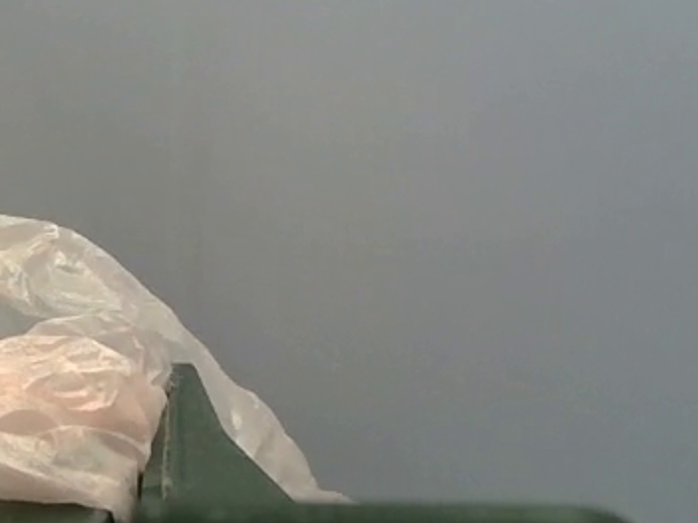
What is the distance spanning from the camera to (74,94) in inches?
35.14

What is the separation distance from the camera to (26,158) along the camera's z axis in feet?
3.09

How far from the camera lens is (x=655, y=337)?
0.74 metres

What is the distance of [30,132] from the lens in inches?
36.57

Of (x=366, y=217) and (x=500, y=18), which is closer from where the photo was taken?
(x=500, y=18)

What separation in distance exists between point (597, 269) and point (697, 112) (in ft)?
0.46

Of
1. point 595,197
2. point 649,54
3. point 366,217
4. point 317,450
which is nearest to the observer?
point 649,54

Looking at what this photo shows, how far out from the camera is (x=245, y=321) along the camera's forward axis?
0.89 m

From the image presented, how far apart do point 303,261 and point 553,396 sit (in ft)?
0.84

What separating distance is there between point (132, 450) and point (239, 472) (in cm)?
1.4

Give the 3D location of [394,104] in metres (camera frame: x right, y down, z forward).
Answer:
(0.036, -0.136, 0.769)

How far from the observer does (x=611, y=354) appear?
0.76 metres

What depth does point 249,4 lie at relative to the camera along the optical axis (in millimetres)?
789

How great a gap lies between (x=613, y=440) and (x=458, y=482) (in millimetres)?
150

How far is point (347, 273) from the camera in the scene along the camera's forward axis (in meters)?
0.83

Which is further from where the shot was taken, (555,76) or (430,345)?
(430,345)

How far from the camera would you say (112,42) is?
855 millimetres

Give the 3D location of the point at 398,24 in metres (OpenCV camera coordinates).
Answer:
(0.038, -0.199, 0.747)

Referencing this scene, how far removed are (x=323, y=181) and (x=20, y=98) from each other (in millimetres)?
370

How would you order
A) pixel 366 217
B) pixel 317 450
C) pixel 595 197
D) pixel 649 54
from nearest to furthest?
pixel 649 54 < pixel 595 197 < pixel 366 217 < pixel 317 450

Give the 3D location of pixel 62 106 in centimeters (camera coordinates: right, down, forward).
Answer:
(-31.1, -16.9, 90.4)

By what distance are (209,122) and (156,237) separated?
147 mm
